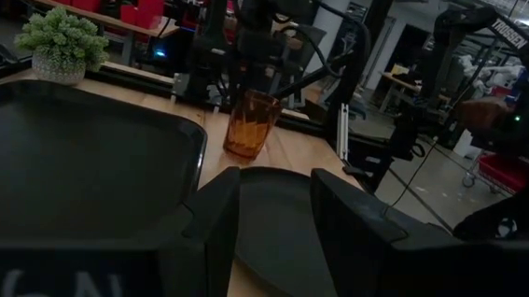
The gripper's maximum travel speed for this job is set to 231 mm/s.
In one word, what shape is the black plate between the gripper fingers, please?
Round
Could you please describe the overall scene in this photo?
A wooden work surface holds two black items with rounded outlines, an amber tumbler and a small potted plant, with dark gripper fingers in the foreground. Black robot arms and cables stand behind and to the right. The background looks like a workshop or lab with red containers and other tables.
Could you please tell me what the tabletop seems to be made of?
The tabletop seems to be made of wood.
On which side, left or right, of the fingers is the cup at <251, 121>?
Left.
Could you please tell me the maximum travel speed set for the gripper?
231 mm/s
